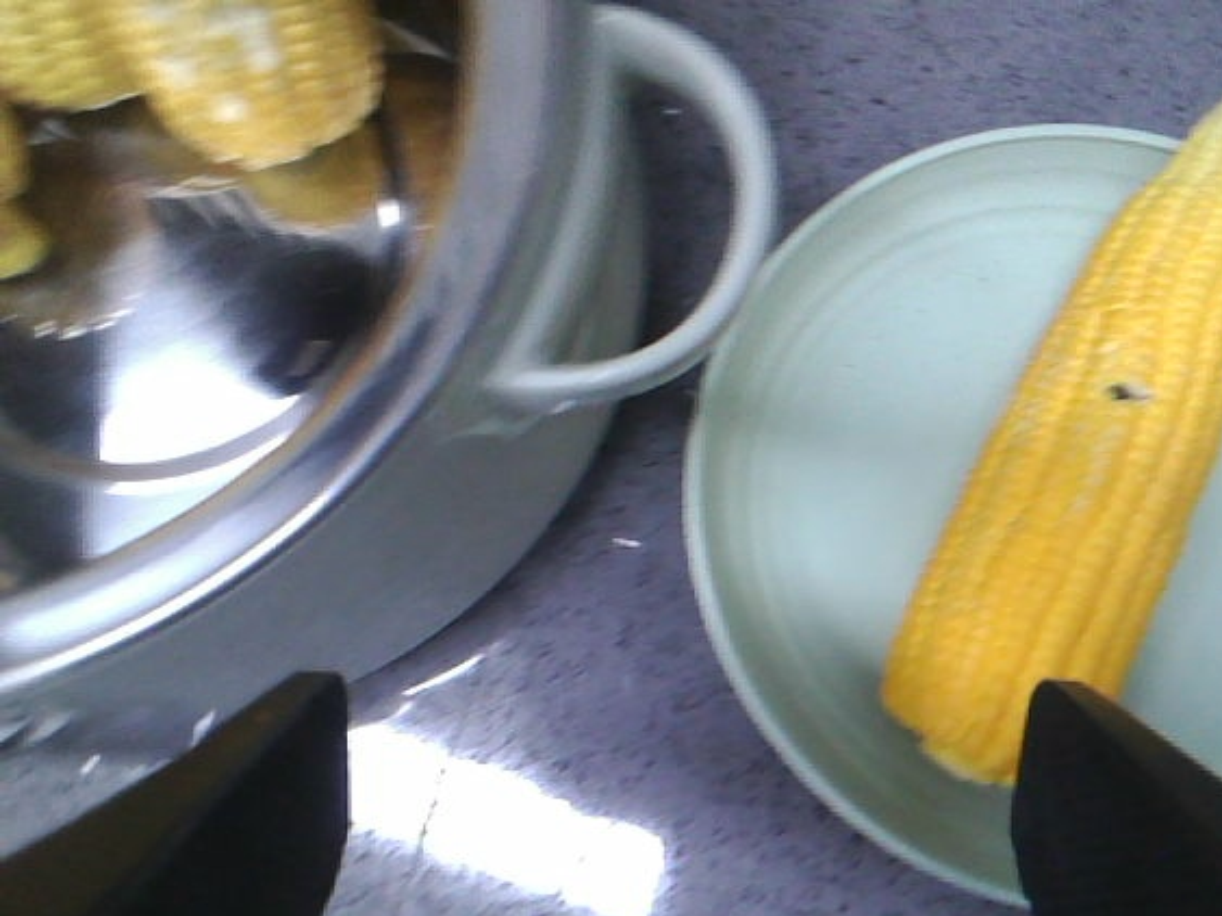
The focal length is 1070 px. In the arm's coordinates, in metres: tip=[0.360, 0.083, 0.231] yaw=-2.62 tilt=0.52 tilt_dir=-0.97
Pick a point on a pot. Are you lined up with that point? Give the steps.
Pot: at (331, 526)
Going straight down, the gripper lands at: (713, 693)
Gap right in the image ~ -0.060 m
Gap up in the image ~ 0.030 m
Image right, in the arm's axes = (cos(yaw), sin(yaw)) = (cos(-2.62), sin(-2.62)) = (-0.867, -0.498)
Image up, in the arm's axes = (-sin(yaw), cos(yaw)) = (0.498, -0.867)
Move = gap right * image right + gap up * image up = -0.060 * (-0.867, -0.498) + 0.030 * (0.498, -0.867) = (0.067, 0.004) m
New position = tip + move = (0.360, 0.083) + (0.067, 0.004) = (0.427, 0.087) m
Distance to move = sqrt(0.067**2 + 0.004**2) = 0.067 m
Lined up (within 0.02 m)? 0.067 >= 0.02, so no
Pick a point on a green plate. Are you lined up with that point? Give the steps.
Green plate: at (864, 367)
Going straight down, the gripper lands at: (713, 693)
Gap right in the image ~ 0.040 m
Gap up in the image ~ 0.089 m
Image right, in the arm's axes = (cos(yaw), sin(yaw)) = (cos(-2.62), sin(-2.62)) = (-0.867, -0.498)
Image up, in the arm's axes = (-sin(yaw), cos(yaw)) = (0.498, -0.867)
Move = gap right * image right + gap up * image up = 0.040 * (-0.867, -0.498) + 0.089 * (0.498, -0.867) = (0.010, -0.097) m
New position = tip + move = (0.360, 0.083) + (0.010, -0.097) = (0.370, -0.014) m
Distance to move = sqrt(0.010**2 + (-0.097)**2) = 0.098 m
Lined up (within 0.02 m)? 0.098 >= 0.02, so no
